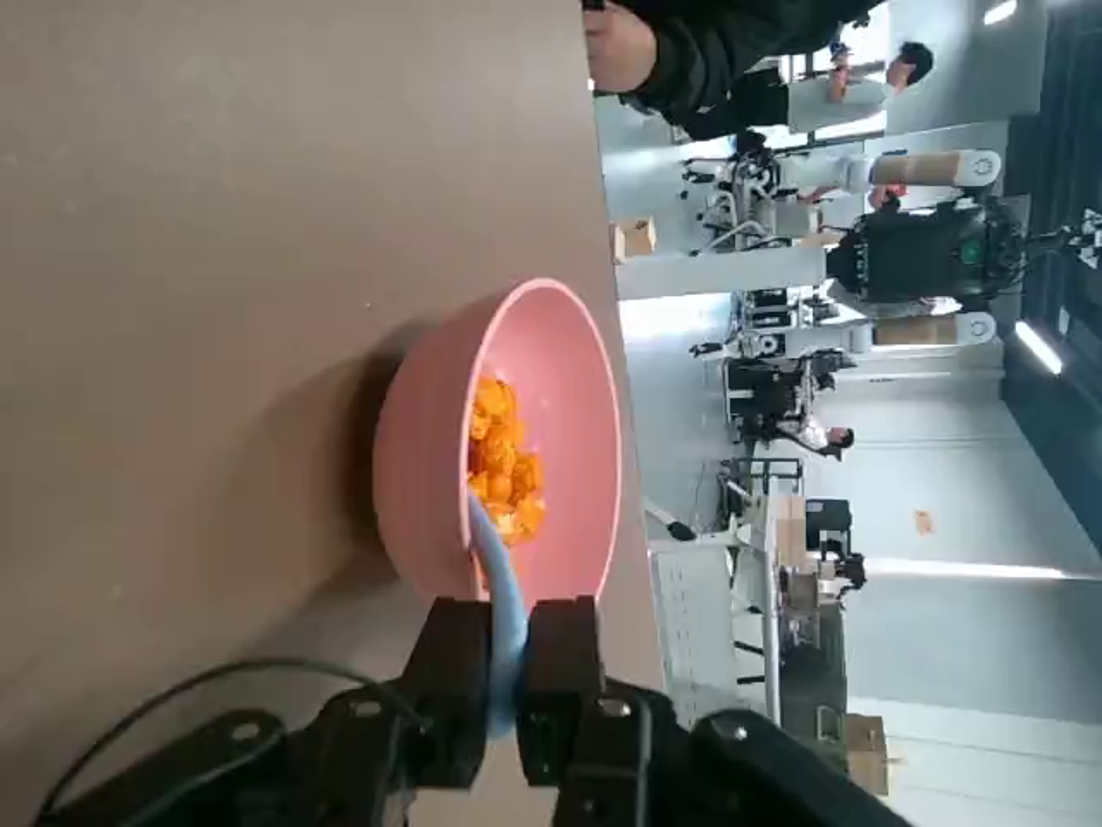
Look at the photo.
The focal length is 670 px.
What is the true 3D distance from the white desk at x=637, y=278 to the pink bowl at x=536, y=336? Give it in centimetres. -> Close to 189.3 cm.
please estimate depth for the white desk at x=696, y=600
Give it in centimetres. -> 252.7 cm.
